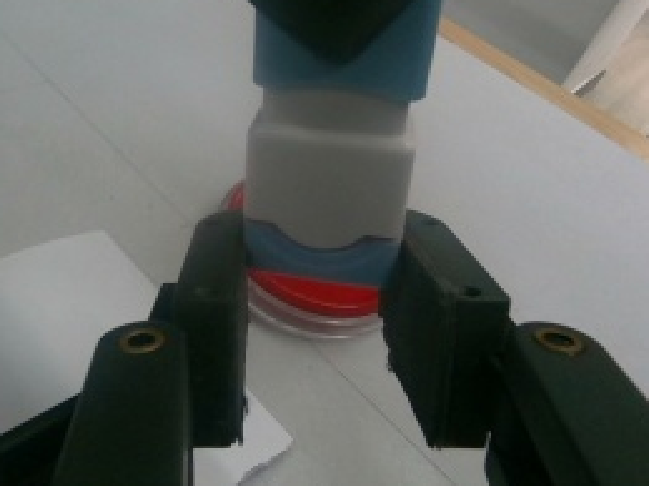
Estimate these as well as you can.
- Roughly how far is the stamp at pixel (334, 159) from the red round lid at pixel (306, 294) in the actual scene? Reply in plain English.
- approx 0.113 metres
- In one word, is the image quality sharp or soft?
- Soft
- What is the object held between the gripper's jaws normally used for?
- Stamping ink marks on paper
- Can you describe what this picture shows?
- A dark gripper holds a blue and white stamp above a round red item on a pale surface, with a piece of white paper nearby.
